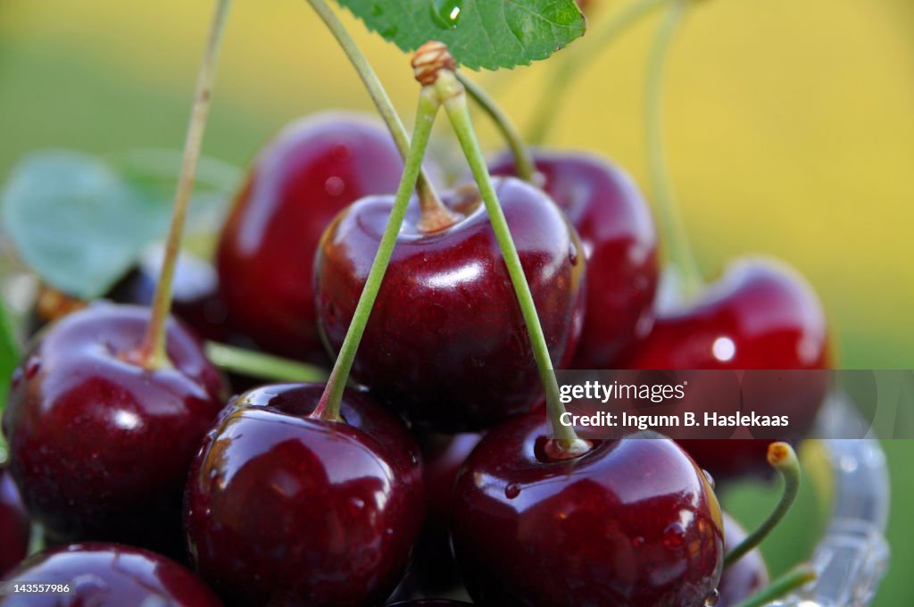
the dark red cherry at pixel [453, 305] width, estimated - 25 millimetres
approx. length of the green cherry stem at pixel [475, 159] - 39 millimetres
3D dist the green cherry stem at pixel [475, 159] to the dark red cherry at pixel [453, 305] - 13 millimetres
